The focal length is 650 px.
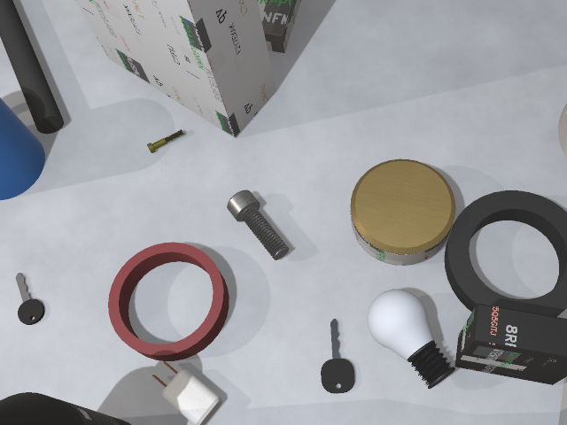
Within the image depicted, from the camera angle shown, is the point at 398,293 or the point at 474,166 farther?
the point at 474,166

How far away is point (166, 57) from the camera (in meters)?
0.546

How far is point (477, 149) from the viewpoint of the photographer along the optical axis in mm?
570

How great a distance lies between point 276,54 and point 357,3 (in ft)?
0.327

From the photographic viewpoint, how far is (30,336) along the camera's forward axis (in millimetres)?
546

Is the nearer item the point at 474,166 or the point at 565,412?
the point at 565,412

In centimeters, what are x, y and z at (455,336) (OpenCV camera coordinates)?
(13.6, 9.8, 50.6)

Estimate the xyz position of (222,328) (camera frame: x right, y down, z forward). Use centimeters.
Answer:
(-4.9, 9.5, 53.0)

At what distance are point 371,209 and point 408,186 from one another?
37 millimetres

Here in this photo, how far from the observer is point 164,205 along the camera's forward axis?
1.907 ft

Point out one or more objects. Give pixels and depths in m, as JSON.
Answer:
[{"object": "bolt", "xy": [257, 222], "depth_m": 0.544}, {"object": "key", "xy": [28, 304], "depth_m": 0.554}]

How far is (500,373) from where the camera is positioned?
482mm

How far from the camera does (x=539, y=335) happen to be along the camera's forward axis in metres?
0.409

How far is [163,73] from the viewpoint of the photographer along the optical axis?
58.2 cm

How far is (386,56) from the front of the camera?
2.035 feet

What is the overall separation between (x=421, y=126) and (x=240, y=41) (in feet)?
0.600

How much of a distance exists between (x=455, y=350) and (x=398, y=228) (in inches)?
4.13
